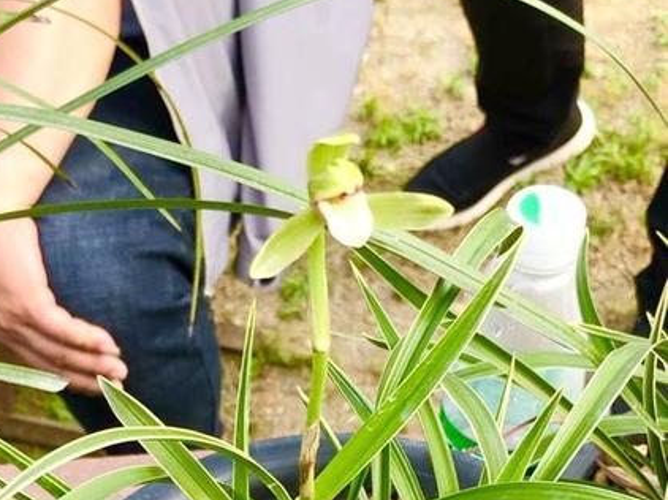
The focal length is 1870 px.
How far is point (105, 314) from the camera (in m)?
1.301
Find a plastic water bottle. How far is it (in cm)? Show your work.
Position in the image: (538, 287)
Opposite edges: (472, 445), (564, 189)
Size in the image = sqrt((564 - 472)^2 + (445 - 189)^2) = 272 px
Real size ≈ 17.4 cm
Distance = focal length * real size / size in the image = 1870 * 17.4 / 272 = 119.6 cm
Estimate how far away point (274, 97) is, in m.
1.347
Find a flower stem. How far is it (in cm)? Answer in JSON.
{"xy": [317, 372], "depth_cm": 69.0}
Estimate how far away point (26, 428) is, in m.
1.688
